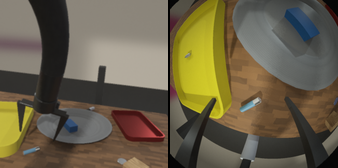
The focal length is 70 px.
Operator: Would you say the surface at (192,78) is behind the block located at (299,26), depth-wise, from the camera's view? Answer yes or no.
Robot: Yes
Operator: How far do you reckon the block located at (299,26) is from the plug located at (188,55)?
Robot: 25.9 centimeters
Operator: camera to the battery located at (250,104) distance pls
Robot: 11.2 centimeters
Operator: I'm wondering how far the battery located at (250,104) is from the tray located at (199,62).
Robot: 15.4 centimeters
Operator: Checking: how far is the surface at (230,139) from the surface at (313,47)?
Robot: 280.7 centimeters
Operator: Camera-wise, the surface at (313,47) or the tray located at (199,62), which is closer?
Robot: The surface at (313,47)
